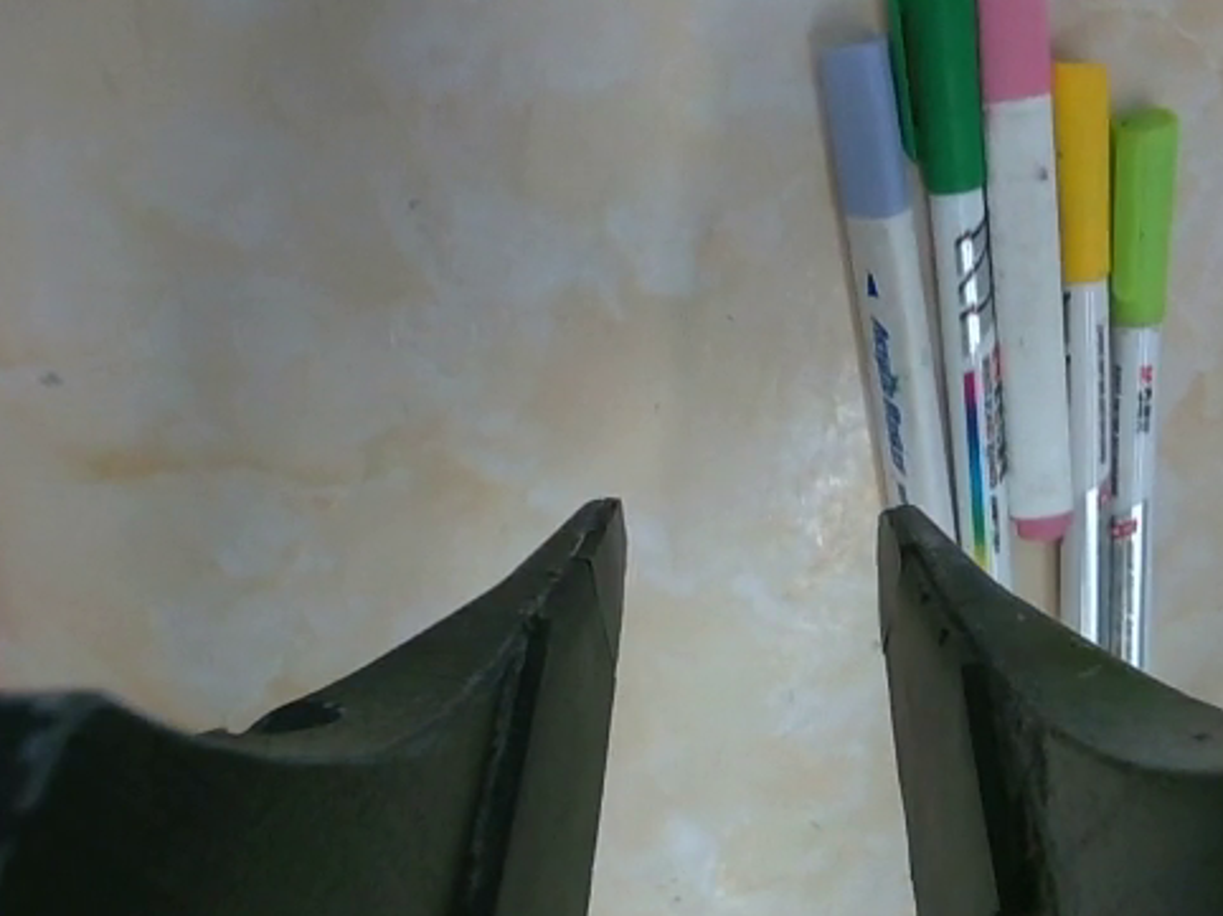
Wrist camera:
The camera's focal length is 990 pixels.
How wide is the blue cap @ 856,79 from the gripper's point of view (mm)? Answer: About 13 millimeters
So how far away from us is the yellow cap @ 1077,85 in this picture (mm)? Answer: About 181 millimeters
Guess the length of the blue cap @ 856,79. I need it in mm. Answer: About 30 millimeters
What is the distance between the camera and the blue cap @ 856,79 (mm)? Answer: About 173 millimeters
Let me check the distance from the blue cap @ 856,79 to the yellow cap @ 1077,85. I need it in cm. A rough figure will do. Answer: About 4 centimeters
